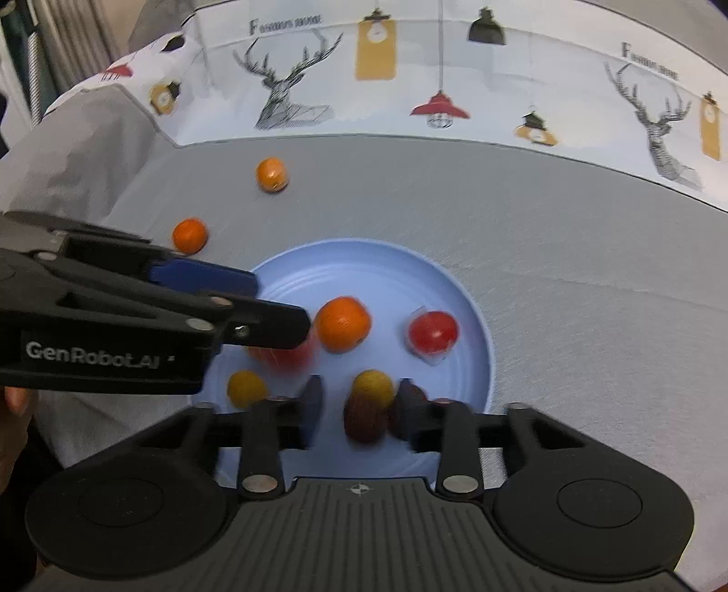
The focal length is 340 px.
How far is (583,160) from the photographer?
1.142ft

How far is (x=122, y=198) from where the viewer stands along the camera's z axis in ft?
1.27

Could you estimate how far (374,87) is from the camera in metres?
0.43

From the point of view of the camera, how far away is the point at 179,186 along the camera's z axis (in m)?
0.39

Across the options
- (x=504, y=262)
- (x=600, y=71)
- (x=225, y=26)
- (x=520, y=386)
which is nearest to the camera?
(x=520, y=386)

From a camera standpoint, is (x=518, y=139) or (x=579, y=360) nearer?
(x=579, y=360)

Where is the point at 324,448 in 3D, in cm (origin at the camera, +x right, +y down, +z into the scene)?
(-2.3, 8.8, 19.6)

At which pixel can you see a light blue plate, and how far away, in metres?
(460, 291), 0.225 metres

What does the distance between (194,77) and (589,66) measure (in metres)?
0.66

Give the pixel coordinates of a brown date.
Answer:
(362, 421)

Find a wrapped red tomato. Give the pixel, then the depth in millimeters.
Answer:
(432,334), 210 millimeters

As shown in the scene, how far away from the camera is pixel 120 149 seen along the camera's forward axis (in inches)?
14.35

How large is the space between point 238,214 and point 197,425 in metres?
0.30

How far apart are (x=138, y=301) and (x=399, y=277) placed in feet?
0.64

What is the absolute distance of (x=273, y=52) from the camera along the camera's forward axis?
1.446 feet

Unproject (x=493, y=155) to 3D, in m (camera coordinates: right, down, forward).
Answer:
(0.157, -0.179, 0.358)

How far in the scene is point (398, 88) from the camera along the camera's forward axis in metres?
0.42

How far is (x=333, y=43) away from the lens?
16.46 inches

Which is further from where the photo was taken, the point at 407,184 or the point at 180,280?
the point at 407,184

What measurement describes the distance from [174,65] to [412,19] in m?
0.40
